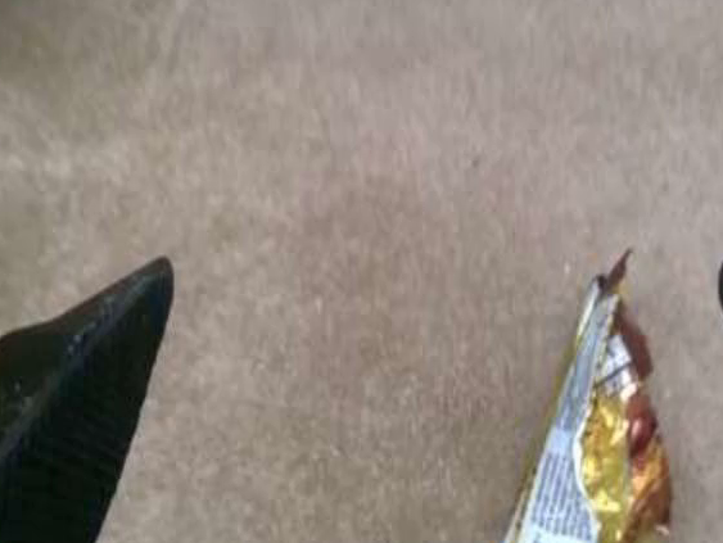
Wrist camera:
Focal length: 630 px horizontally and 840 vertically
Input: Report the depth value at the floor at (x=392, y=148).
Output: ~36.6 cm.
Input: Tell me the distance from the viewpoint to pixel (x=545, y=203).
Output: ~33.7 cm.
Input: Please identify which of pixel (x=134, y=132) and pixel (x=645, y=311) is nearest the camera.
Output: Pixel (x=645, y=311).
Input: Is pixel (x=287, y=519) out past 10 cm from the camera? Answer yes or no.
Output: Yes.
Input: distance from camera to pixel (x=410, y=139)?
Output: ~37.0 cm.
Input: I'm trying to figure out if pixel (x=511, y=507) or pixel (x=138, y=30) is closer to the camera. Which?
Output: Pixel (x=511, y=507).
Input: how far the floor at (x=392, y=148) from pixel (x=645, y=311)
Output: ~15.4 cm.
